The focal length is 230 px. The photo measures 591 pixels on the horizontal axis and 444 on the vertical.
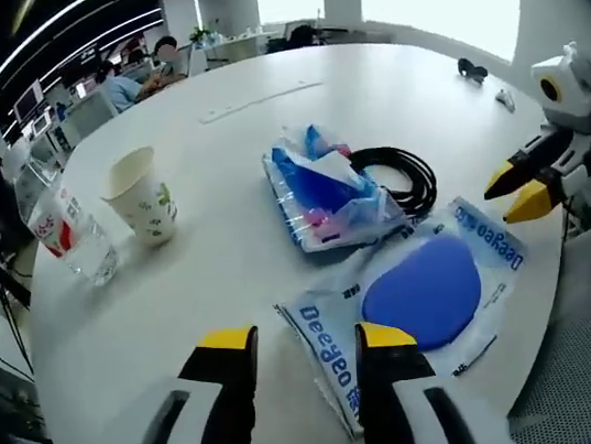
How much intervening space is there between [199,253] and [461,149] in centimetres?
38.2

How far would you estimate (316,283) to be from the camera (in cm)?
16.2

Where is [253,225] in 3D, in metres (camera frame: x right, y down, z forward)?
(-0.039, 0.003, 0.218)

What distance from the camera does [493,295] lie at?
14.1cm

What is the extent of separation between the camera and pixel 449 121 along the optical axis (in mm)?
342

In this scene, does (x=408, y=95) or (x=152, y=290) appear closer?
(x=152, y=290)

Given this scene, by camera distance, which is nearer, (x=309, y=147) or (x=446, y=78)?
(x=309, y=147)

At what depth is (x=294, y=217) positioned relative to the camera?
0.626ft

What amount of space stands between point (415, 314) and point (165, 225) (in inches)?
8.98

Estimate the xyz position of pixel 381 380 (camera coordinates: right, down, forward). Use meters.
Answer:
(0.030, 0.055, 0.064)

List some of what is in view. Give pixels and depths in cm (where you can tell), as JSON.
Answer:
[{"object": "clear plastic pouch", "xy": [337, 348]}, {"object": "clear plastic bottle", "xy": [72, 241]}, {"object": "crumpled blue-and-clear packet", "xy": [329, 192]}, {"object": "round white worktop", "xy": [199, 177], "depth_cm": 27.8}, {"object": "patterned paper cup", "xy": [144, 197], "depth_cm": 16.7}]

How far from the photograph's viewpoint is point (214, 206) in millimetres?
240

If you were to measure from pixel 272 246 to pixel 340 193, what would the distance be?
73mm

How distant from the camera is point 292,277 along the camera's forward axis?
0.180 metres

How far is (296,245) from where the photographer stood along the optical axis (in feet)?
0.654

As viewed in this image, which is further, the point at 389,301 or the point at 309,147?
the point at 309,147

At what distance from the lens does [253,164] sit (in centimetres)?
28.2

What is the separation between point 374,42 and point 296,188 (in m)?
2.437
